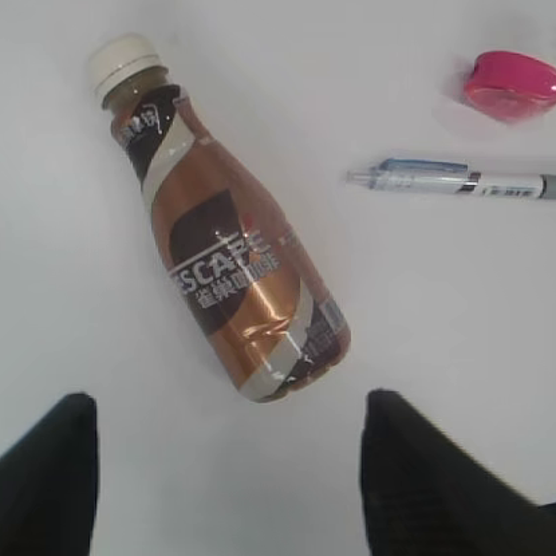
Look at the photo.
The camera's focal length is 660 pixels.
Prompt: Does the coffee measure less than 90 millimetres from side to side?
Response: Yes

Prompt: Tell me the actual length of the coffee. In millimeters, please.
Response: 163 millimetres

